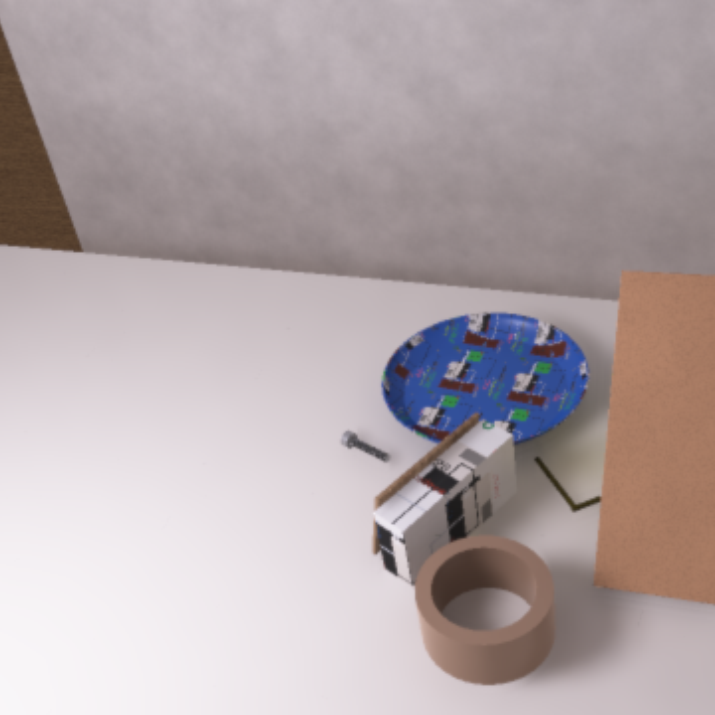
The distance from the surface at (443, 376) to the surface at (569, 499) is 194 millimetres.
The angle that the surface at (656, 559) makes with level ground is 51°.
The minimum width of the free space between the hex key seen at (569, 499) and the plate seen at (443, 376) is 15 millimetres.
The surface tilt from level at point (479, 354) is 0°.
